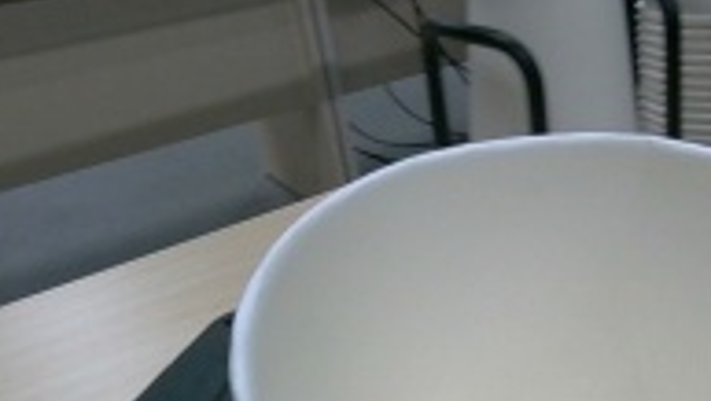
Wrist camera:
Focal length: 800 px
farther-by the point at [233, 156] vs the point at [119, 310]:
85 inches
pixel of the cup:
[606, 399]
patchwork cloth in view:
no
